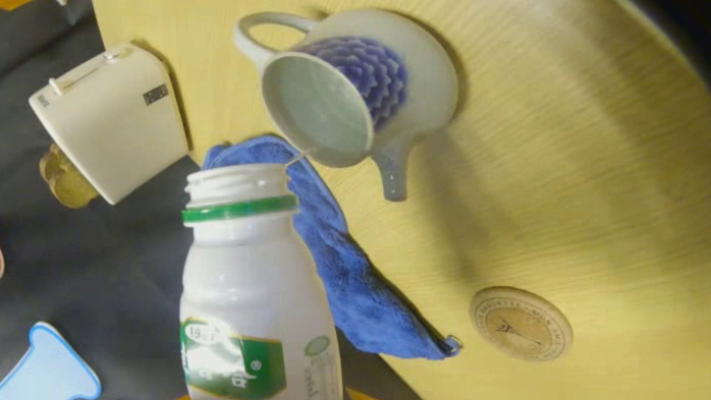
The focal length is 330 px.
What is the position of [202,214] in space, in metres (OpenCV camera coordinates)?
(-0.045, 0.004, 0.087)

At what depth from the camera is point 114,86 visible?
0.935 ft

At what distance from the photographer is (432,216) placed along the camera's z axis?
24.7 centimetres

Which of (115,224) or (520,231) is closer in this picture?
(520,231)

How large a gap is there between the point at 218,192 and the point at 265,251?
2.5cm

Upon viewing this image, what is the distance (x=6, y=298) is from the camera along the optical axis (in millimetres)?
283

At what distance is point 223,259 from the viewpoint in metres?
0.085

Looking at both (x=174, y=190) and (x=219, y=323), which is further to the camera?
(x=174, y=190)

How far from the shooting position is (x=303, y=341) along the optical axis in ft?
0.282

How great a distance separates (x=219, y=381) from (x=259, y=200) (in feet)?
0.214

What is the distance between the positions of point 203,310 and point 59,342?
1.717ft

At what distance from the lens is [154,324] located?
0.387 m

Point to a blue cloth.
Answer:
(340, 263)

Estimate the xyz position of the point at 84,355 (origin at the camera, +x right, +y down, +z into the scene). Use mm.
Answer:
(-419, 271, 313)

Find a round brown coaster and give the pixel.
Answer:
(521, 324)

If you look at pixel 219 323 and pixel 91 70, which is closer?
pixel 219 323

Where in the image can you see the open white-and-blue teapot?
(350,95)

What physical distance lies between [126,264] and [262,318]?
471 millimetres

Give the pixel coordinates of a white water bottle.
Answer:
(259, 344)

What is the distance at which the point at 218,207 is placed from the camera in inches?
3.39

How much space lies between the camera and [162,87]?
341mm
